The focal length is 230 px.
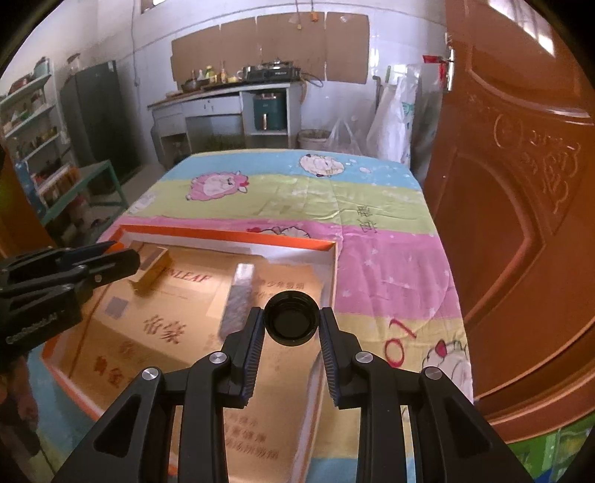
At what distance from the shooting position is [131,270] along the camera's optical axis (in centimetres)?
13.1

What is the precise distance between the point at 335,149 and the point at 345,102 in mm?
830

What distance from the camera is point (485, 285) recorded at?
1.352ft

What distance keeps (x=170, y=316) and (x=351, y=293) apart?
0.178 meters

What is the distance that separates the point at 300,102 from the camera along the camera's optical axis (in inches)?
58.15

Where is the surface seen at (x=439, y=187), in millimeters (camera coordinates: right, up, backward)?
(535, 248, -697)

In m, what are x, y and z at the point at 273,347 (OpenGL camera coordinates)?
(-0.016, -0.076, -0.177)

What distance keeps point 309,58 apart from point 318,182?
1714 mm

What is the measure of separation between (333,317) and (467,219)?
64.0cm

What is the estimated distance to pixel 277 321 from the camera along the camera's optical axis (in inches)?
4.80

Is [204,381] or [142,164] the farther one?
[142,164]

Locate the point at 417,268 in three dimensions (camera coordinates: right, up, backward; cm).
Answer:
(14.2, -1.6, -23.7)

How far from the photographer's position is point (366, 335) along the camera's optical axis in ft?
0.612

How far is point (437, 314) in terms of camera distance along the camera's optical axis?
0.636 feet

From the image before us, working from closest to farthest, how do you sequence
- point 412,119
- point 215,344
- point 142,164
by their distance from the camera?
point 215,344 → point 412,119 → point 142,164

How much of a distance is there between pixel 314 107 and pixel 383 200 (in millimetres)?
1655

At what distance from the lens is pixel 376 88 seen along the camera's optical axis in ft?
4.536

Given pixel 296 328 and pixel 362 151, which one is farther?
pixel 362 151

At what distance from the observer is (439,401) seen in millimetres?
46

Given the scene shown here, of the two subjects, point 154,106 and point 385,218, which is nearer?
point 385,218

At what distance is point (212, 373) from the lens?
0.064 metres

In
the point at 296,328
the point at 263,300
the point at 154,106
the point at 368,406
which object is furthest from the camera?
the point at 154,106

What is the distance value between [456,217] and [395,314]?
1.917 feet
